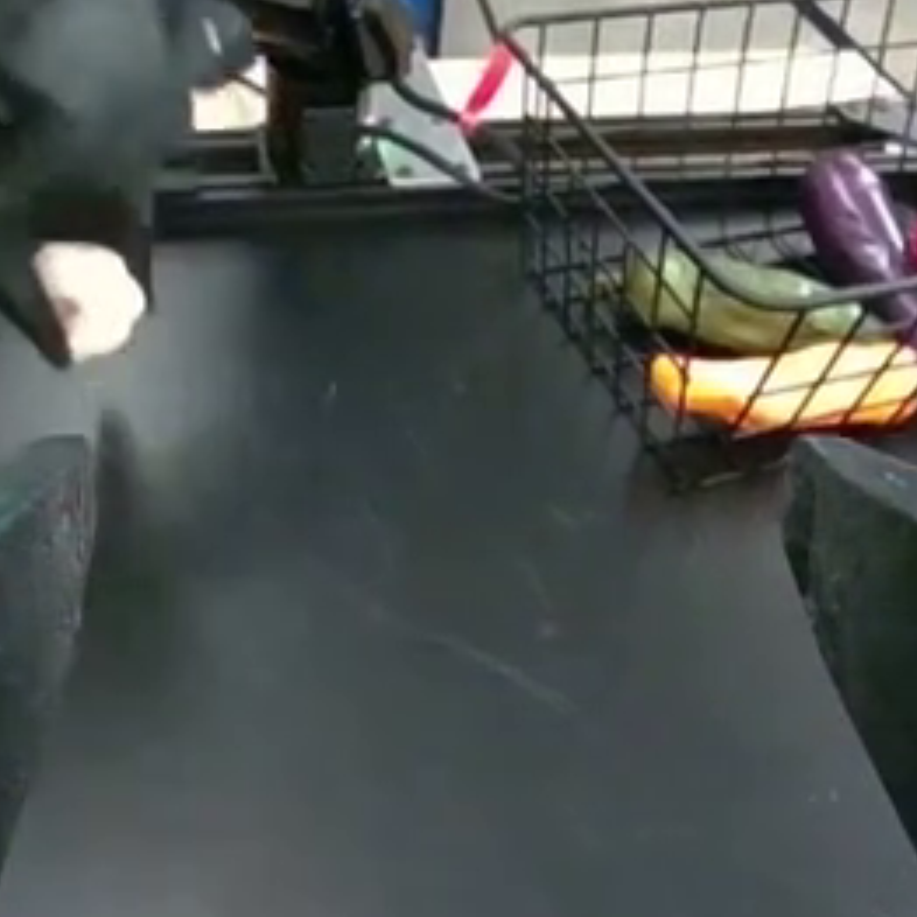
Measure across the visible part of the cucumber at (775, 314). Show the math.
Physical span ≈ 11.5 cm
Edges: (621, 276), (872, 339)
Span in the image = √((872 − 621)² + (339 − 276)²) = 259 px
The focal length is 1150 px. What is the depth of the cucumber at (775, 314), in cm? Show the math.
Depth = focal length × physical span / span in the image = 1150 × 11.5 / 259 = 51.1 cm
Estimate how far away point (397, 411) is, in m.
0.499
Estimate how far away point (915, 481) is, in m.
0.093
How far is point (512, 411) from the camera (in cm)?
50.3
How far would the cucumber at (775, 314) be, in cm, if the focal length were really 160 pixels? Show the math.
Depth = focal length × physical span / span in the image = 160 × 11.5 / 259 = 7.1 cm
